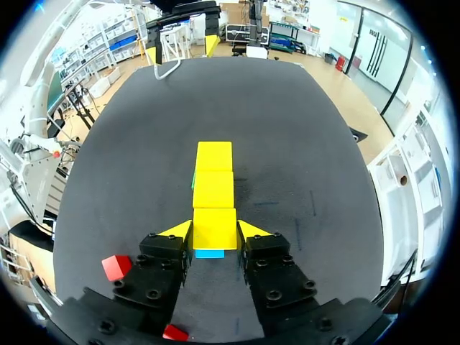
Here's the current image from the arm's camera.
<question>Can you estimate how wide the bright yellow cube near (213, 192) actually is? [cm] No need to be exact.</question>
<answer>3 centimetres</answer>
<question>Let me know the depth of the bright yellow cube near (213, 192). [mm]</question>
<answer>110 millimetres</answer>
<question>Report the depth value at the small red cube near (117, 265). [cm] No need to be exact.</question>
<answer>12 centimetres</answer>
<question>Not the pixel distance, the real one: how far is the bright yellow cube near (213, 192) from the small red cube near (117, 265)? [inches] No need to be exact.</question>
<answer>6 inches</answer>
